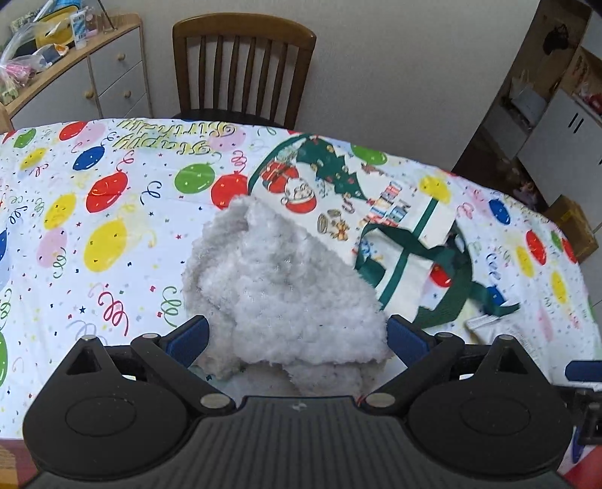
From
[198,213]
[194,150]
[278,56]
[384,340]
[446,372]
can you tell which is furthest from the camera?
[278,56]

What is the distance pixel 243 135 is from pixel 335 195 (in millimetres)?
135

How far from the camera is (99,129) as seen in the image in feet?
0.88

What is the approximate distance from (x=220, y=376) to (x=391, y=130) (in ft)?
3.50

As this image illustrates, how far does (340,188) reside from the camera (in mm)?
230

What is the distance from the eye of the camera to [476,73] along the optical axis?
0.71m

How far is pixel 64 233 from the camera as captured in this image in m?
0.19

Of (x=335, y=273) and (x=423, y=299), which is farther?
(x=423, y=299)

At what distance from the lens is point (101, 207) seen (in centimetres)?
20.7

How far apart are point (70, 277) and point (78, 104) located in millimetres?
594

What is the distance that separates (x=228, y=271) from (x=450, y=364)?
0.356 feet

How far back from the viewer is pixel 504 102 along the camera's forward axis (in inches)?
74.34

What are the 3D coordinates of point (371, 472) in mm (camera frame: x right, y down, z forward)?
(13, 40, 38)

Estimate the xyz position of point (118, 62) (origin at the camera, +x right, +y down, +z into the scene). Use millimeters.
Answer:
(-527, -551, 559)

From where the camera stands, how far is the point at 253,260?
13.3cm

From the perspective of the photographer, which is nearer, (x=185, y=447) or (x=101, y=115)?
(x=185, y=447)

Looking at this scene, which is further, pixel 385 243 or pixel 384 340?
pixel 385 243

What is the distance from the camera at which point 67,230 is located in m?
0.19

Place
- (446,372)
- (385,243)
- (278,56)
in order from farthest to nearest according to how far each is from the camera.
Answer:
(278,56) → (385,243) → (446,372)

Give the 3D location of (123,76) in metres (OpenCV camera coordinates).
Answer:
(-0.535, -0.534, 0.616)

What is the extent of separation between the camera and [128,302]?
0.559ft

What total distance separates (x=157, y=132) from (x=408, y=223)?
0.28 meters

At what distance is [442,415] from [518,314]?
252 millimetres
